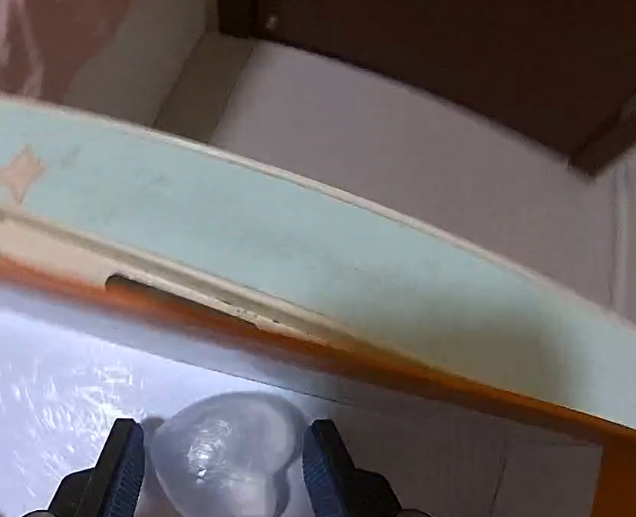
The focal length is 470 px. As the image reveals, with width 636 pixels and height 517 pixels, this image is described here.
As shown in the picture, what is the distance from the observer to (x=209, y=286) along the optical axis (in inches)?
3.90

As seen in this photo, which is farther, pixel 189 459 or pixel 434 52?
pixel 434 52

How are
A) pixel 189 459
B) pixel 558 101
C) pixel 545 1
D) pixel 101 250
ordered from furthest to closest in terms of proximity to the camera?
pixel 558 101
pixel 545 1
pixel 189 459
pixel 101 250

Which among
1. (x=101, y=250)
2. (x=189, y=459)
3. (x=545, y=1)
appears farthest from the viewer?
(x=545, y=1)

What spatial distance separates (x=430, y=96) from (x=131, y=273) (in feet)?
2.875

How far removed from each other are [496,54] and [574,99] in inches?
6.41

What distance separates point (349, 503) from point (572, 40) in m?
0.766

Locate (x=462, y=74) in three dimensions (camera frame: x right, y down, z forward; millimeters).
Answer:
(270, -327, 774)

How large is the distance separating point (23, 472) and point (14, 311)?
0.180 feet

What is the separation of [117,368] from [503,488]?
147 mm

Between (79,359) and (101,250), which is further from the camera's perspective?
(79,359)

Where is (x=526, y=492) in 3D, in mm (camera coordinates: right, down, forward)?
(86, 85, 155)

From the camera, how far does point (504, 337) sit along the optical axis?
0.112 meters

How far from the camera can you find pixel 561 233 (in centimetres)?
83.6

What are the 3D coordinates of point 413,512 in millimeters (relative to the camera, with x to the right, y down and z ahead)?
(20, 46, 79)

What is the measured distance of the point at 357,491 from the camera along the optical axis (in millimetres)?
87

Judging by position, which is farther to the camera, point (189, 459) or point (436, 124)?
point (436, 124)

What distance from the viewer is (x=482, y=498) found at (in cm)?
15.3

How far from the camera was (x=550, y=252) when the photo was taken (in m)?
0.819

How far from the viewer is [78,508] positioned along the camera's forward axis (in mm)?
70

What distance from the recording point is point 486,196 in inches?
32.78

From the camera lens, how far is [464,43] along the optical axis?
70.5 cm

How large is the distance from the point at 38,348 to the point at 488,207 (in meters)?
0.813
